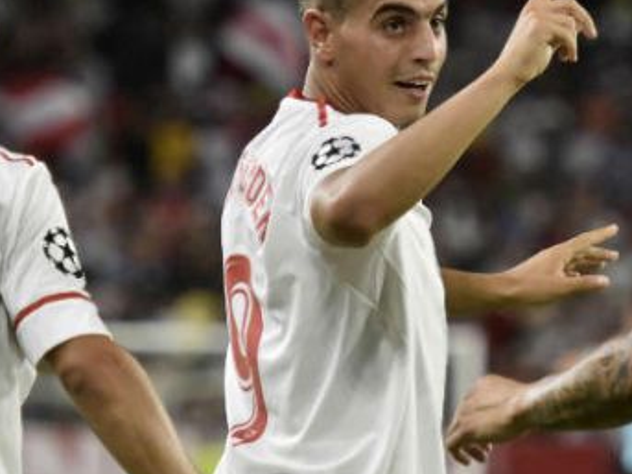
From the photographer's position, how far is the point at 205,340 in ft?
115

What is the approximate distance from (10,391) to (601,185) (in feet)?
119

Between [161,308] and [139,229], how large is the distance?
1846mm

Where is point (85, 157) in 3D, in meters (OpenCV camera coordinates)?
(-2.34, -0.81, 44.22)

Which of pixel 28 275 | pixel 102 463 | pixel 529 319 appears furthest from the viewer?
pixel 529 319

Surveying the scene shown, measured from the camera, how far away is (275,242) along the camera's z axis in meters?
9.34

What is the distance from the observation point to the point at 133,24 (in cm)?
4659

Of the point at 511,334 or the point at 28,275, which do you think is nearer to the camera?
the point at 28,275

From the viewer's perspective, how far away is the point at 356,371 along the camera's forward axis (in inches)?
360

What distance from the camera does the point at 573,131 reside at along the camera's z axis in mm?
46775

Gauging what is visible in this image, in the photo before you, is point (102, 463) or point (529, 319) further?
point (529, 319)

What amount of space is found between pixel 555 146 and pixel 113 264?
6.66 meters

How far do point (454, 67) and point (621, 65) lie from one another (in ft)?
9.80

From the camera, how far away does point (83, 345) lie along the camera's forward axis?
27.8 ft

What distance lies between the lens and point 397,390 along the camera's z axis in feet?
30.1

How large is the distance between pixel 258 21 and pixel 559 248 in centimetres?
3591

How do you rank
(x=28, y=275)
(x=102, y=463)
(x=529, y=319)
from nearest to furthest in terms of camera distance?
(x=28, y=275) < (x=102, y=463) < (x=529, y=319)

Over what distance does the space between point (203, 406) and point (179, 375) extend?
33cm

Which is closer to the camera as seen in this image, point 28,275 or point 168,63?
point 28,275

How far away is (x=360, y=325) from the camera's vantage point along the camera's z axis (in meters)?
9.17

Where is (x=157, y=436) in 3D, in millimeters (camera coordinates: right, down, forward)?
(-303, 381, 8302)

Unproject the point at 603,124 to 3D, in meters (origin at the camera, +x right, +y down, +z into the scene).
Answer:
(3.09, -1.21, 46.58)

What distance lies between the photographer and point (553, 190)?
44996mm
